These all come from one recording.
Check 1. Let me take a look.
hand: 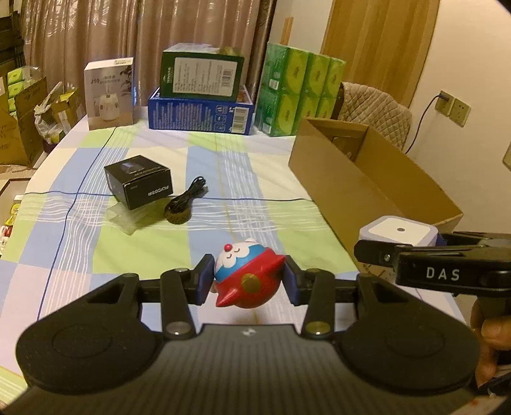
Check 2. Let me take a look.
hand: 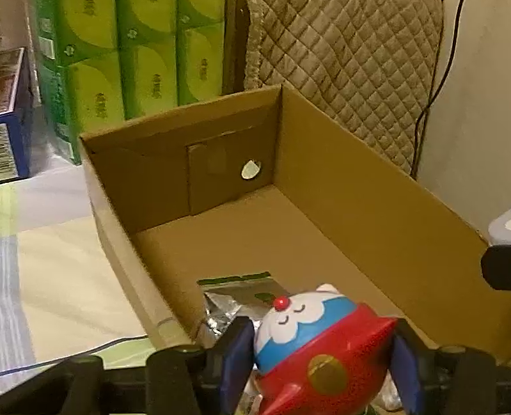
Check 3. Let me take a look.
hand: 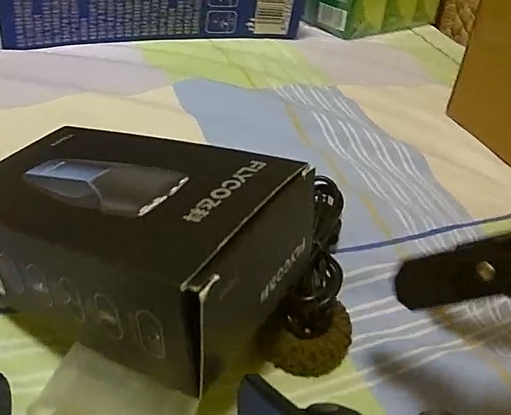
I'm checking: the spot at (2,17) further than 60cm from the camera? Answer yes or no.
No
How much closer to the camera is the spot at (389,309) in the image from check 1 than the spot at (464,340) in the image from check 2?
29.3cm
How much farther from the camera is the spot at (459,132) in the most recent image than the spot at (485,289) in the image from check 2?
9.3cm
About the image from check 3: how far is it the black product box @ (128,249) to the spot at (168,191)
Approximately 3.0cm
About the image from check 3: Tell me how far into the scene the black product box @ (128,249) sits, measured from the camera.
Approximately 13.5cm
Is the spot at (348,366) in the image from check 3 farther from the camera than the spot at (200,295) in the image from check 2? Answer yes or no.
No
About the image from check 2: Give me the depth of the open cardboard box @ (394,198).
Approximately 38.4cm
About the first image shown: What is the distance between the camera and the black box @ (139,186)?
Approximately 31.5cm
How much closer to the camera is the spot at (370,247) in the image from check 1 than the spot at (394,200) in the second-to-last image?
21.6cm
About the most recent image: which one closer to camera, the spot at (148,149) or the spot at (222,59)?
The spot at (148,149)
